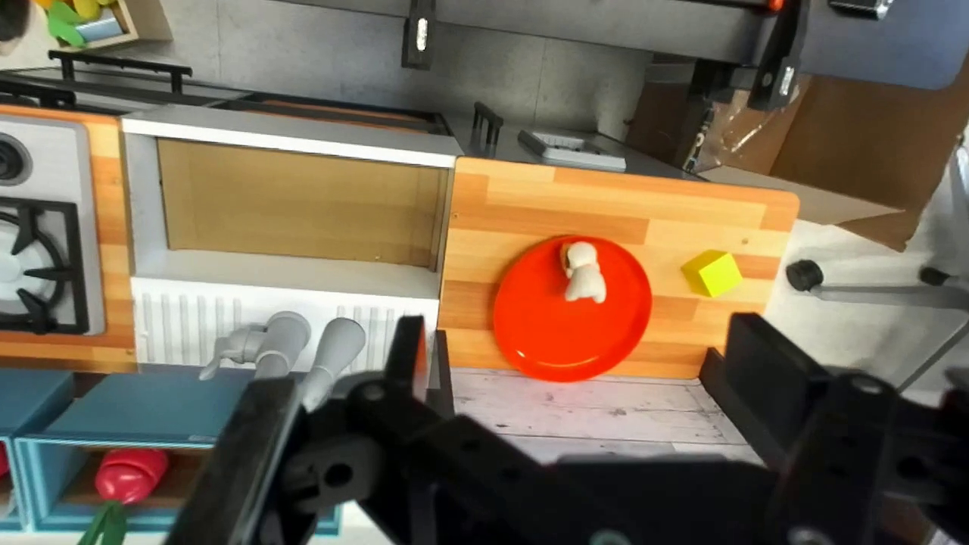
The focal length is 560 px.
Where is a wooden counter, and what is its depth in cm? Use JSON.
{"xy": [682, 216], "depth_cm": 65.0}
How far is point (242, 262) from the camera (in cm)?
65.1
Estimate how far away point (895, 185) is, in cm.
93.3
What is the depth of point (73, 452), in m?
0.548
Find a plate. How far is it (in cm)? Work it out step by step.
Position in the image: (565, 336)
Edge pixels: (492, 305), (650, 312)
Span in the image = sqrt((650 - 492)^2 + (312 - 305)^2) = 158 px
Actual span: about 18.5 cm
Distance from the camera = focal length * actual span / span in the image = 560 * 18.5 / 158 = 65.6 cm
